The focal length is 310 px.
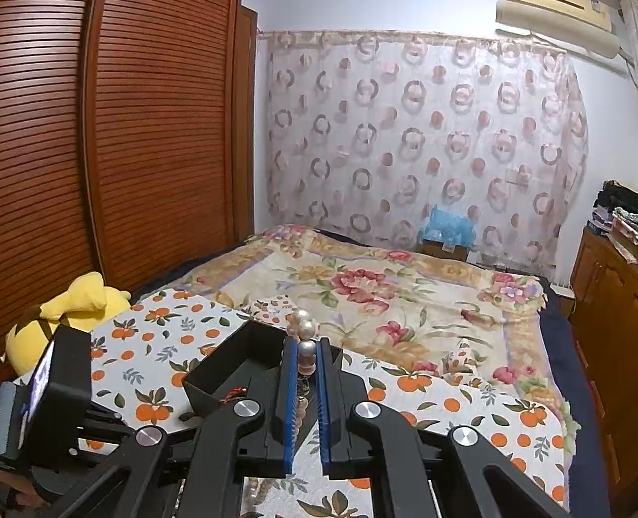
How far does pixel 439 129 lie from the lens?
5.943ft

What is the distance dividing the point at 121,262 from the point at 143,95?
59.7cm

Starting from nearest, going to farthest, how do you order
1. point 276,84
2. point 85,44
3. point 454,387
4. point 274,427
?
point 274,427
point 454,387
point 85,44
point 276,84

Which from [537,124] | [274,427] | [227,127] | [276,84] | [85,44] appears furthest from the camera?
[276,84]

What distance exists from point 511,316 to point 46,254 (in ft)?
5.27

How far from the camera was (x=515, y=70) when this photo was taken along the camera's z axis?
4.703 ft

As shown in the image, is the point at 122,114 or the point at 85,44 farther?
the point at 122,114

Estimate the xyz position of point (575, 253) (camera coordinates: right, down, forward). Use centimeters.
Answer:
(177.3, -5.7, 162.6)

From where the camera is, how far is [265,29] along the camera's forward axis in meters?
1.98

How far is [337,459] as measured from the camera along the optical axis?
0.06m

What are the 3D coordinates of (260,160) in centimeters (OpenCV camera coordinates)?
(-45.3, -78.5, 237.0)

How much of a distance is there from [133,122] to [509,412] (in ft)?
3.98

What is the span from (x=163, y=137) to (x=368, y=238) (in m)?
1.60

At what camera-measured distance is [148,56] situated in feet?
2.66

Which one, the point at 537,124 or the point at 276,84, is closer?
the point at 537,124

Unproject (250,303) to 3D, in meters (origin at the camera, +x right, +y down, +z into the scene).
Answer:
(-0.223, 0.146, 1.006)

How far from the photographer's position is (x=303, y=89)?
80.74 inches

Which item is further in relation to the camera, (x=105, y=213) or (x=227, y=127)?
(x=227, y=127)

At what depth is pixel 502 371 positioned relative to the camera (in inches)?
29.26

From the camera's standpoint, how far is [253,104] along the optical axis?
7.037 feet

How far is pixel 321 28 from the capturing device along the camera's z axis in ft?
6.05

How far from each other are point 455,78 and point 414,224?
106.2 cm

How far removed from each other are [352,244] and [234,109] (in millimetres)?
873
